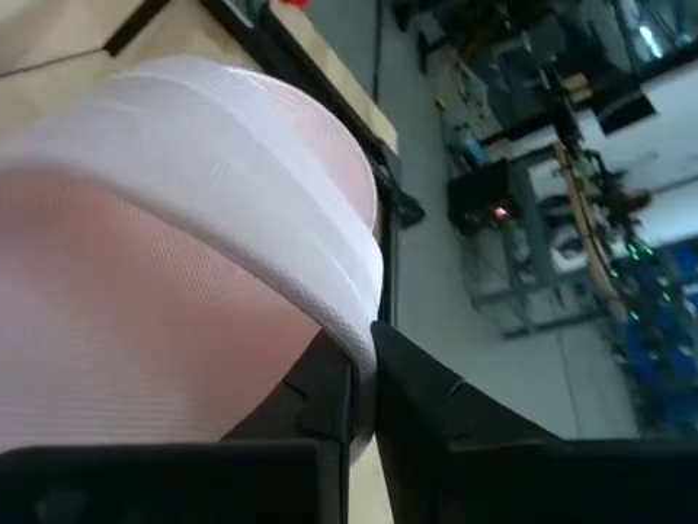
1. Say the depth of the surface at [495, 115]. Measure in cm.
474.7 centimetres
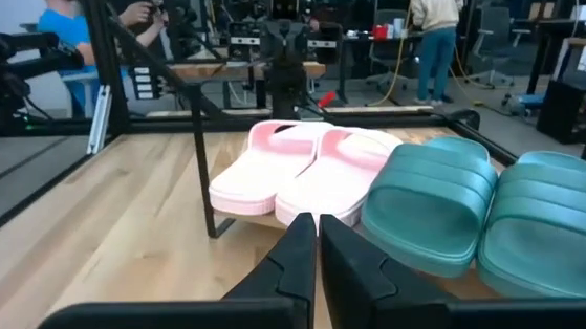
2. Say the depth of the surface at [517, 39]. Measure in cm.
443.1 centimetres
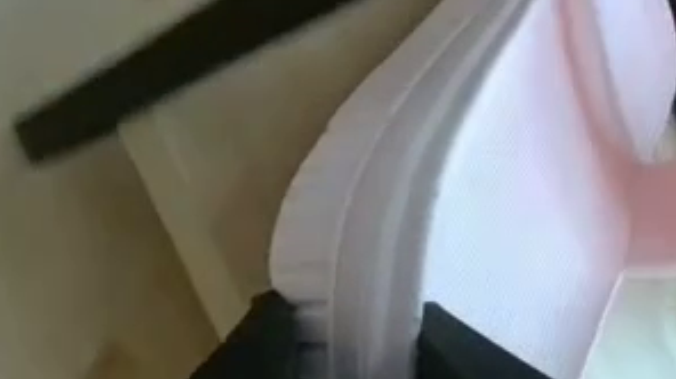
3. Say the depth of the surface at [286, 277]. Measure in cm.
11.1 centimetres
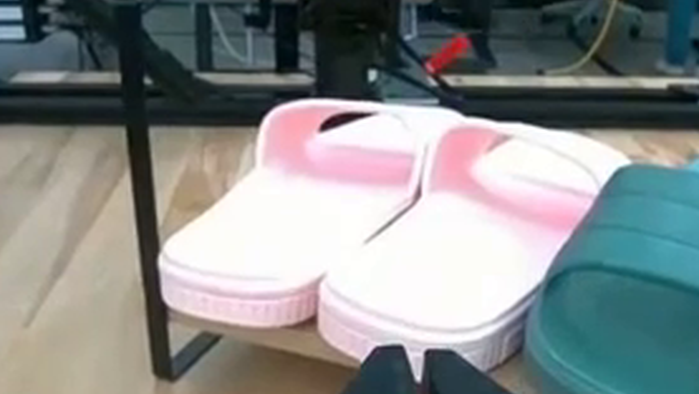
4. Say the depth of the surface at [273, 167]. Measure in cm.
45.1 centimetres
